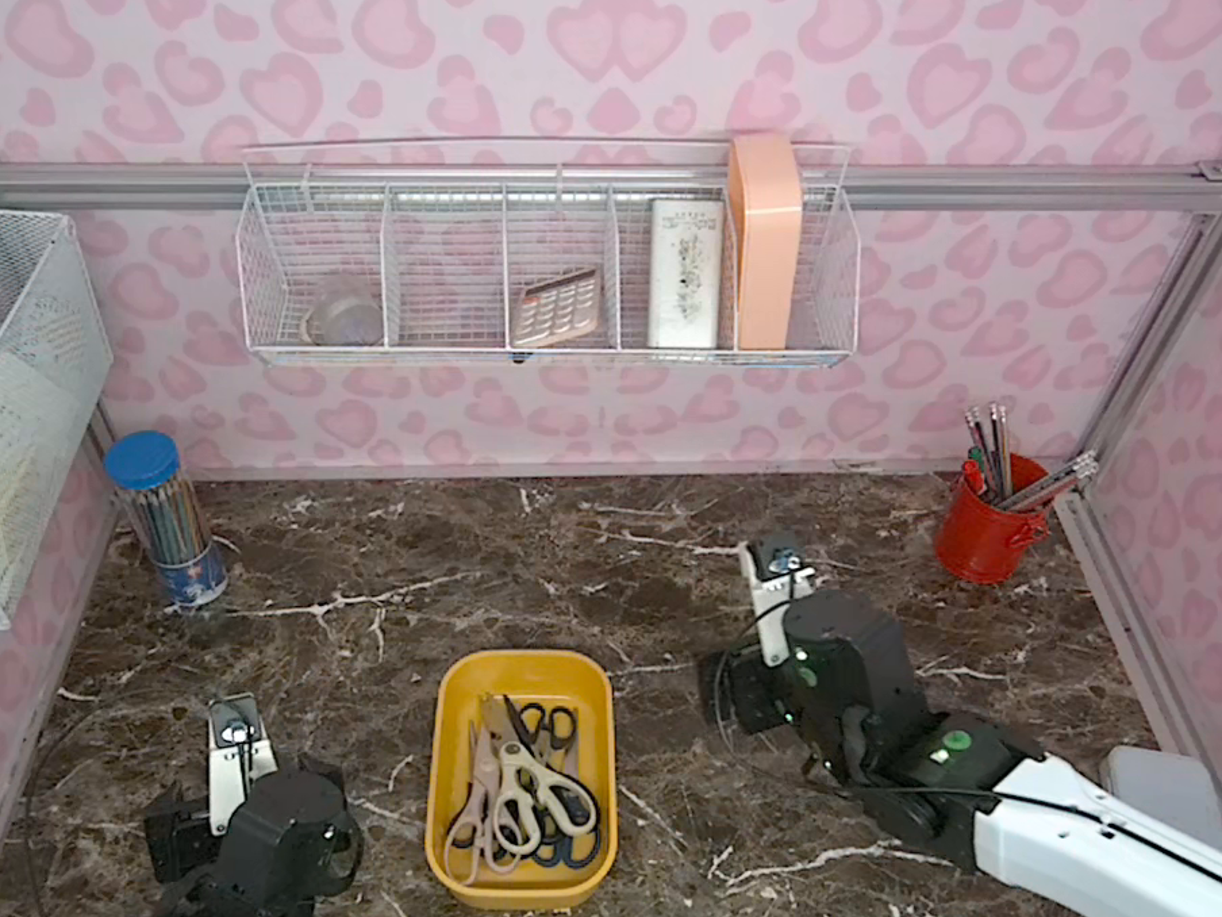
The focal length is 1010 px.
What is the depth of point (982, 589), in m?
1.127
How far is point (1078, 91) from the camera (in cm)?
92.8
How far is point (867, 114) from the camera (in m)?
0.945
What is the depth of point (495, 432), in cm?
123.3
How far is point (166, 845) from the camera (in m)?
0.713
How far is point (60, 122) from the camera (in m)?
0.944
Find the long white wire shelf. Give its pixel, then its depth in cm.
(440, 253), 102.1 cm
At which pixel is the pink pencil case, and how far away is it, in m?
(767, 168), 0.836 m
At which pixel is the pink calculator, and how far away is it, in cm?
(557, 309), 96.0 cm
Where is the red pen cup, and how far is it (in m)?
(994, 537), 1.085 m
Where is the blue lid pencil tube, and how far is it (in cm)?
(192, 568), 108.1 cm
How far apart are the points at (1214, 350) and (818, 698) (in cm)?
73.2
